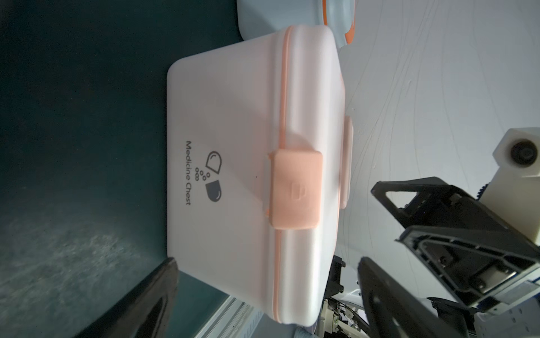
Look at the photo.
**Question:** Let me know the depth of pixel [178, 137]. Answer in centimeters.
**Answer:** The camera is separated from pixel [178, 137] by 17.1 centimeters.

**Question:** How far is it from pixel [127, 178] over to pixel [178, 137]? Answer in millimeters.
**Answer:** Pixel [178, 137] lies at a distance from pixel [127, 178] of about 51 millimeters.

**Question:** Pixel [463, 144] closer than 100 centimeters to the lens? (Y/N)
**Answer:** Y

